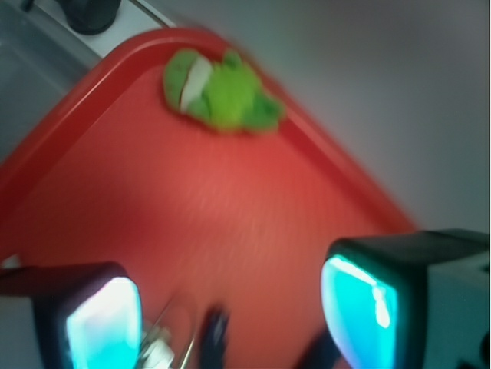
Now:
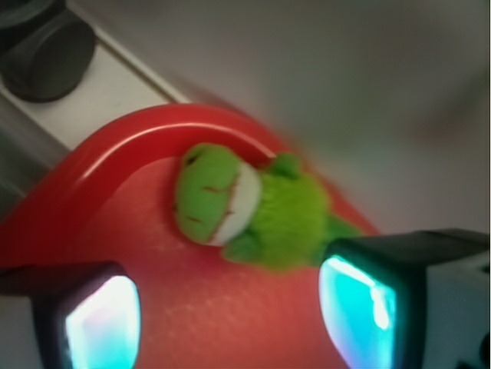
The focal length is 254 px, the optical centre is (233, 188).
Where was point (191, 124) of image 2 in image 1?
[174, 39]
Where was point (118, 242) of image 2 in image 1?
[133, 112]
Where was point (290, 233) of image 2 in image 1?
[227, 98]
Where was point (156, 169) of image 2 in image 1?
[157, 71]
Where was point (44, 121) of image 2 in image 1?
[93, 46]
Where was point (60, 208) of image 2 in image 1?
[100, 84]
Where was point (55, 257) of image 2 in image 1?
[98, 117]
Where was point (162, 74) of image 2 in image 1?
[164, 13]
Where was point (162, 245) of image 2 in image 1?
[158, 116]
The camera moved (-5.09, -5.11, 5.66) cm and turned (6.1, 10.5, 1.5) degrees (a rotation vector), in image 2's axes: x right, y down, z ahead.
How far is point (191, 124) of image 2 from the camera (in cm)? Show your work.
Match in image 1: (174, 39)
Lens distortion: small
Corrected for the turn = (174, 39) rotated by (-6.1, -10.5, -1.5) degrees = (123, 68)
Disparity in x = 123 - 191 = -68 px
Pixels from centre = 123 - 233 = -110 px
Depth = (focal length * move right - pixels from centre * move ahead) / disparity = (254 * (-5.09) - (-110) * 5.66) / (-68) = (-1292.86 - (-622.6)) / (-68) = -670.26 / (-68) = 9.9 cm
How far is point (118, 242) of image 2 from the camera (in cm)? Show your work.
Match in image 1: (133, 112)
Lens distortion: small
Corrected for the turn = (133, 112) rotated by (-6.1, -10.5, -1.5) degrees = (76, 138)
Disparity in y = 138 - 242 = -104 px
Pixels from centre = 138 - 188 = -50 px
Depth = (focal length * move down - pixels from centre * move ahead) / disparity = (254 * (-5.11) - (-50) * 5.66) / (-104) = (-1297.94 - (-283)) / (-104) = -1014.94 / (-104) = 9.8 cm
